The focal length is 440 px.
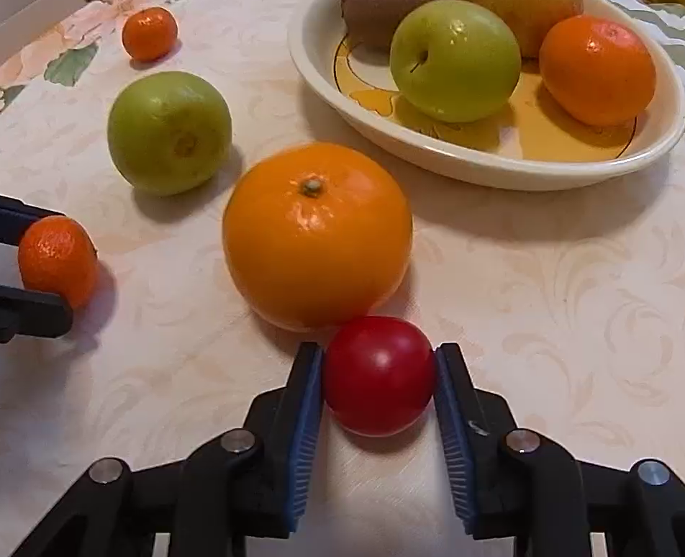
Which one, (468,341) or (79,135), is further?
(79,135)

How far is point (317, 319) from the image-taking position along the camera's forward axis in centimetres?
12.2

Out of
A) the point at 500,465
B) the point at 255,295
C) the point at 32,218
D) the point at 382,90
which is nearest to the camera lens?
the point at 500,465

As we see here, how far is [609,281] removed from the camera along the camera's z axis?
14.6cm

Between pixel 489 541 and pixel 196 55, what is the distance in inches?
11.16

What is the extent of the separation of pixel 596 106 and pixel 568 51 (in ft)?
0.094

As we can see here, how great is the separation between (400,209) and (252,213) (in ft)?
0.135

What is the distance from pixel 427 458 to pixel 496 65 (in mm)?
140

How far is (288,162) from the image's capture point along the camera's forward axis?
0.122 meters

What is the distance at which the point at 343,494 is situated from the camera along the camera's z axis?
121 millimetres

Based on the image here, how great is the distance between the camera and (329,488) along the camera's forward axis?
0.402 feet

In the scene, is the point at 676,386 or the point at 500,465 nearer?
the point at 500,465

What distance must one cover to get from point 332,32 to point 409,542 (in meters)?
0.231

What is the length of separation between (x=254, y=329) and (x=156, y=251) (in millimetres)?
56

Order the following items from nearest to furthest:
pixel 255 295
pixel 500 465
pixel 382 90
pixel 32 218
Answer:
pixel 500 465
pixel 255 295
pixel 32 218
pixel 382 90

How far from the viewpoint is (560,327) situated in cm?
14.0

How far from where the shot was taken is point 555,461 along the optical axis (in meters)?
0.069

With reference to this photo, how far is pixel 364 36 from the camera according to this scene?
197 mm

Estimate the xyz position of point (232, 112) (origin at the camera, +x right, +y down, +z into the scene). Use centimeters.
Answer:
(-5.6, -8.2, 20.5)

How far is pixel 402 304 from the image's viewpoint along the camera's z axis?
15.0 centimetres

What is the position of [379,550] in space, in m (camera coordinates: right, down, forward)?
(0.009, 0.080, 0.112)

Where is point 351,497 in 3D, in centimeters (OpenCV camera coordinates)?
(0.2, 6.6, 12.0)

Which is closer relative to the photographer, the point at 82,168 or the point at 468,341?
the point at 468,341
